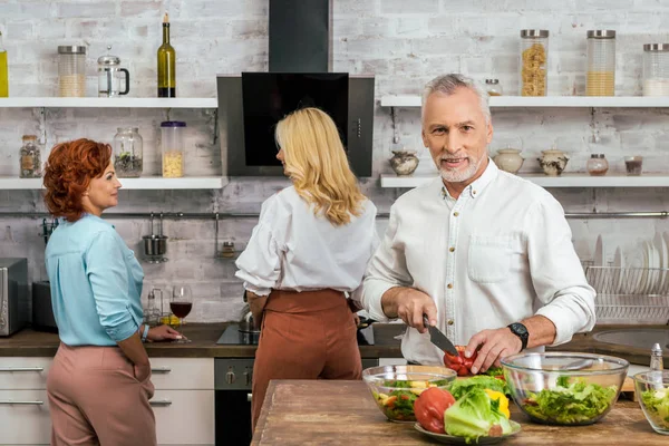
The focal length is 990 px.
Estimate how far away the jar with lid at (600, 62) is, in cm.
448.0
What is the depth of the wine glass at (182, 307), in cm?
435.9
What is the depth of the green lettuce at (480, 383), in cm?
204.7
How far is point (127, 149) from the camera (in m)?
4.50
